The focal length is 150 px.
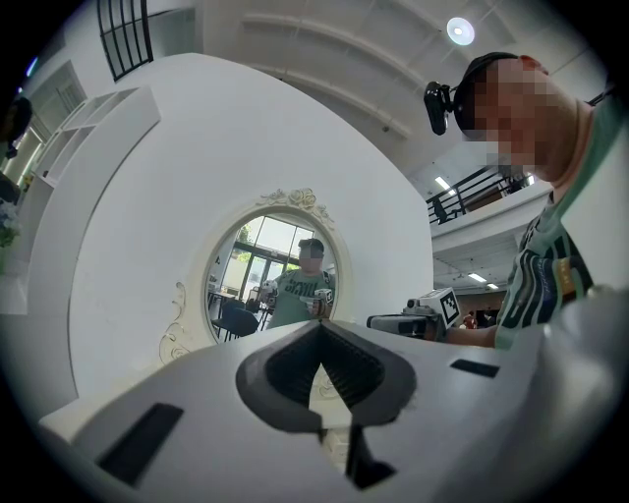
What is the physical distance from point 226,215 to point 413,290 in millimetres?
913

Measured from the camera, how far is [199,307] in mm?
357

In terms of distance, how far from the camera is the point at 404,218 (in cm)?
79.4

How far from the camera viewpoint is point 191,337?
1.080 feet

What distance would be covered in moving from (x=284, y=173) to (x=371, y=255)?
50.2 centimetres

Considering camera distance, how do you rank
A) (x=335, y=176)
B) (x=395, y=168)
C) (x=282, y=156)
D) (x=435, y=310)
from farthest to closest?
1. (x=395, y=168)
2. (x=335, y=176)
3. (x=282, y=156)
4. (x=435, y=310)

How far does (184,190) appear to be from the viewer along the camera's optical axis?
0.417 meters

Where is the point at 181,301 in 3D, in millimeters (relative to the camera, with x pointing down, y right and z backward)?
(154, -405, -342)

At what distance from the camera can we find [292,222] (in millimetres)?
562

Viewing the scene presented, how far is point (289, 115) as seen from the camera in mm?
672

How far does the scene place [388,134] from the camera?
329.7cm

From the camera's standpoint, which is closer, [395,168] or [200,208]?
[200,208]

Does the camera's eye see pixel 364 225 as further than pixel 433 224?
No

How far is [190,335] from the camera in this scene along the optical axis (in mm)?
329

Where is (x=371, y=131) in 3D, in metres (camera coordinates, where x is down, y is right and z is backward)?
(-3.312, 1.545, -3.330)

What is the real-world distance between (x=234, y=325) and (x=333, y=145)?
37.36 inches

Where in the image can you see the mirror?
(275, 280)

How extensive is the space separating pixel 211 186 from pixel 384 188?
33.83 inches
